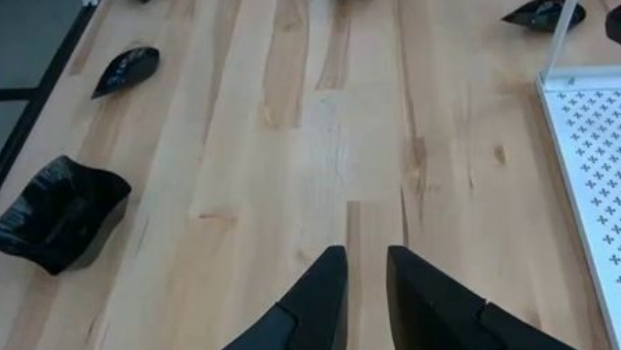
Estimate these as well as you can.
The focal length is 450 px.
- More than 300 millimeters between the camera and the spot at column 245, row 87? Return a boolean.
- True
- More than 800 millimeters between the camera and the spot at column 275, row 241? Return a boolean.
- False
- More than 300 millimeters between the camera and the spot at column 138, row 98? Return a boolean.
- True
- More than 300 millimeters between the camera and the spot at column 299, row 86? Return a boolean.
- True
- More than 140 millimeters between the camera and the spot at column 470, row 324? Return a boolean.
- False
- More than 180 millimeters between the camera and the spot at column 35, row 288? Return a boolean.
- True
